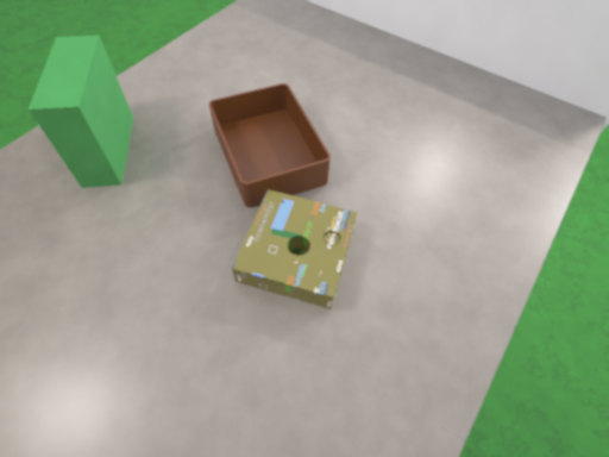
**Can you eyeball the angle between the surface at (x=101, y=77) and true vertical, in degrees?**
0 degrees

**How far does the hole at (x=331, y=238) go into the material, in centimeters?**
0.7cm

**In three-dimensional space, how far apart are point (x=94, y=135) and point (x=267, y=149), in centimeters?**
29.3cm

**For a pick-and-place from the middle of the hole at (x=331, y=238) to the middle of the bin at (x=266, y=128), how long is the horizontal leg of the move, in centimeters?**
24.1cm

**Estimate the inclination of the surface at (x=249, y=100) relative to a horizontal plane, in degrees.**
90 degrees

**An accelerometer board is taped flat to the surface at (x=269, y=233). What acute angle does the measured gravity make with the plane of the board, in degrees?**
90 degrees

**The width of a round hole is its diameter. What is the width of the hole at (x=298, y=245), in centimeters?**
3.5cm

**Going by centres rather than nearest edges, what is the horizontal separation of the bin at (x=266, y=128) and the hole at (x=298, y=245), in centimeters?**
23.7cm

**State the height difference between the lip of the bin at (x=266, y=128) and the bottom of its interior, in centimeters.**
6.1cm

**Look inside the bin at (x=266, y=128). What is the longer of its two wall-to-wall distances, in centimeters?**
21.1cm

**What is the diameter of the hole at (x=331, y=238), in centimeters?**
2.8cm

